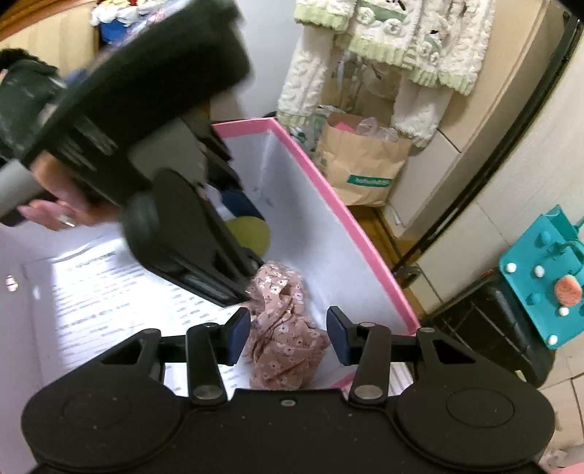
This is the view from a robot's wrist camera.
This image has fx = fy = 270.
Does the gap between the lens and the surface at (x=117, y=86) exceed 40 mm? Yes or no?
Yes
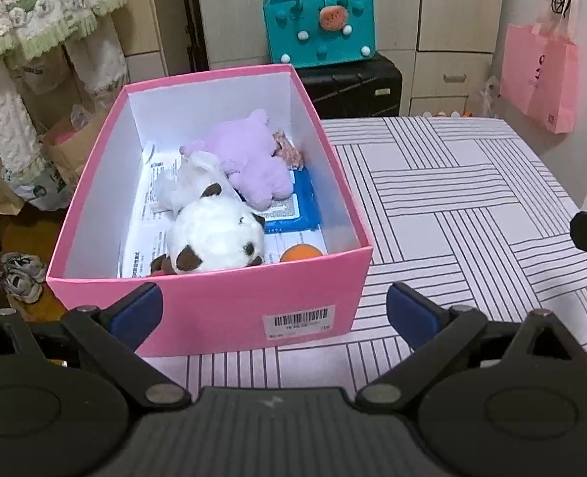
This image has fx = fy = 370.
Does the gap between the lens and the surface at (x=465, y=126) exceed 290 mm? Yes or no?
Yes
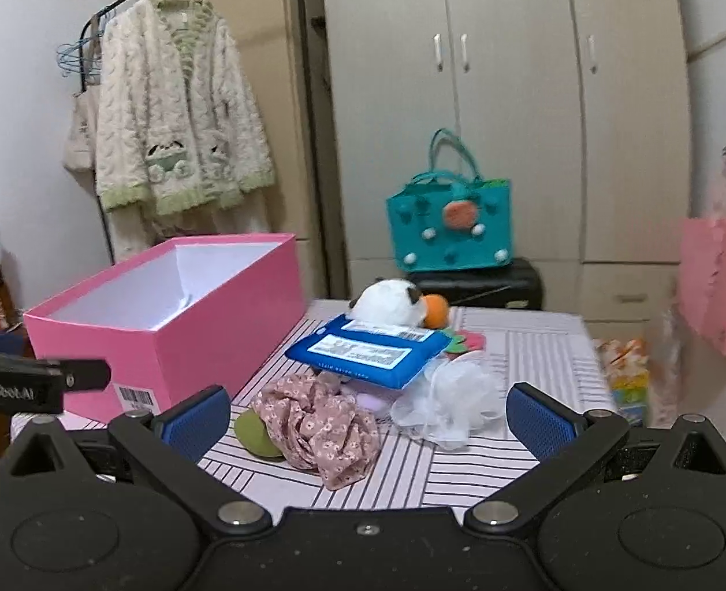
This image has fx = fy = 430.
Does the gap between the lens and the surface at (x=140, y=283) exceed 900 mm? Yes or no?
No
